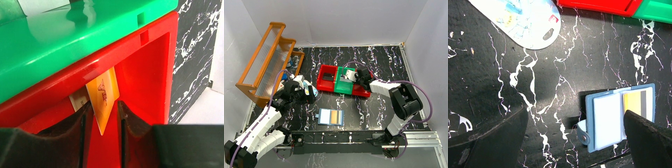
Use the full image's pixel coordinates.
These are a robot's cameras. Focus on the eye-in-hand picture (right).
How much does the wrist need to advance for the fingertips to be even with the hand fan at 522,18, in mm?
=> about 140 mm
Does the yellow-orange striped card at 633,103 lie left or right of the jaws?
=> right
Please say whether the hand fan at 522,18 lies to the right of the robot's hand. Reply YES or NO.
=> NO
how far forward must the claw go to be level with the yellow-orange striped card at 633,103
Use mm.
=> about 94 mm
